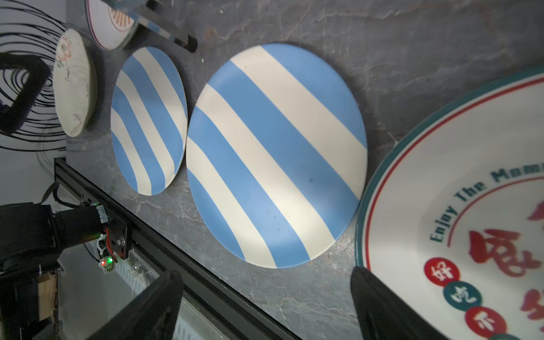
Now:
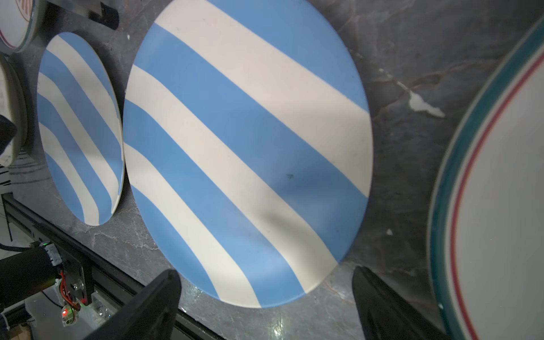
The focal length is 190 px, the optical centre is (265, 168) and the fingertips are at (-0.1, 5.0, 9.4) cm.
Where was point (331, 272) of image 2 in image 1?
[330, 248]
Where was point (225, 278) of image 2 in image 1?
[251, 245]
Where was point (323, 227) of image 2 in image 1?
[328, 217]
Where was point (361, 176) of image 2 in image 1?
[357, 187]
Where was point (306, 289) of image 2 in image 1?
[311, 257]
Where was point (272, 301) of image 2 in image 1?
[285, 264]
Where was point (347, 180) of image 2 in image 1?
[348, 188]
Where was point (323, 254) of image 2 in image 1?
[326, 235]
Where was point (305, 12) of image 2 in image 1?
[335, 79]
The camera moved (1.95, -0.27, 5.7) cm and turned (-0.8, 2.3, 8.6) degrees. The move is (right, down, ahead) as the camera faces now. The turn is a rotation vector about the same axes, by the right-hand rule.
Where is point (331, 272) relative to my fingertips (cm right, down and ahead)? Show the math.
Same point in image 1: (330, 248)
Lens distortion: small
Corrected for the turn = (330, 248) rotated by (0.8, -2.3, -8.6) degrees = (332, 234)
Shift in y = 234 - 272 = -38 px
Pixels from centre = 234 - 168 = 66 px
Depth = (focal length × move down - pixels from centre × move ahead) / shift = (190 × (-0.27) - 66 × 5.7) / (-38) = (-51.3 - 376.2) / (-38) = -427.5 / (-38) = 11.2 cm
Right of the camera ≈ 3.9 cm
Down from the camera ≈ 5.7 cm
Offset = (right, down, depth) - fingertips = (3.9, 5.7, 11.2) - (-0.1, 5.0, 9.4) = (4.0, 0.7, 1.8) cm
If I closed now, would that point be between the fingertips? maybe
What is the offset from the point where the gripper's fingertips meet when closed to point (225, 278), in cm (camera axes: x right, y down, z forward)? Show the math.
Same point in image 1: (251, 245)
Lens distortion: small
Corrected for the turn = (251, 245) rotated by (0.8, -2.3, -8.6) degrees = (255, 244)
Shift in y = 244 - 278 = -34 px
Pixels from centre = 244 - 168 = 76 px
Depth = (focal length × move down - pixels from centre × move ahead) / shift = (190 × (-0.27) - 76 × 5.7) / (-34) = (-51.3 - 433.2) / (-34) = -484.5 / (-34) = 14.2 cm
Right of the camera ≈ -3.0 cm
Down from the camera ≈ 7.6 cm
Offset = (right, down, depth) - fingertips = (-3.0, 7.6, 14.2) - (-0.1, 5.0, 9.4) = (-2.9, 2.6, 4.8) cm
If I closed now, would that point be between the fingertips? no
